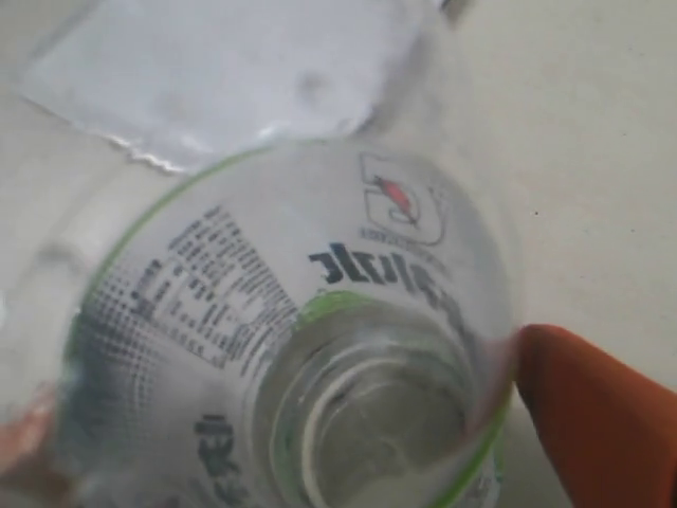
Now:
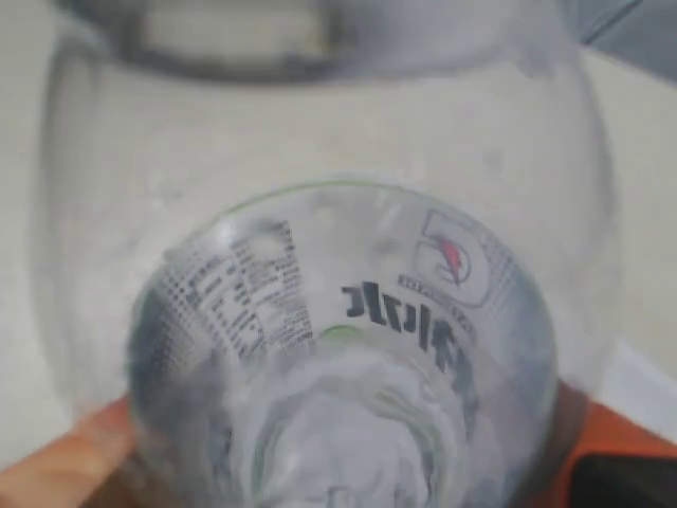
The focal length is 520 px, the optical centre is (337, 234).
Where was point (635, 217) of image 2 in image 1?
out of view
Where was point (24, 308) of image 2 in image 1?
out of view
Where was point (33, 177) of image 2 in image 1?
out of view
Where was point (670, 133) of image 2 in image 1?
out of view
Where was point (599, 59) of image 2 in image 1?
out of view
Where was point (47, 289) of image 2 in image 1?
out of view
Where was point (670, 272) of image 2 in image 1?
out of view
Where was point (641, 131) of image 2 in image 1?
out of view
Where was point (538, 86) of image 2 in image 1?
out of view
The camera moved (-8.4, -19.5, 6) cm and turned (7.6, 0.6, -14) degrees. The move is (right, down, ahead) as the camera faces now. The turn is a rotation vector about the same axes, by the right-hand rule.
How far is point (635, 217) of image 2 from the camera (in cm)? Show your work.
Same point in image 1: out of view, so can't triangulate
Estimated depth ≈ 31.8 cm
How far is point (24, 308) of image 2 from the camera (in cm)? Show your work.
Same point in image 1: out of view, so can't triangulate
Estimated depth ≈ 33.0 cm
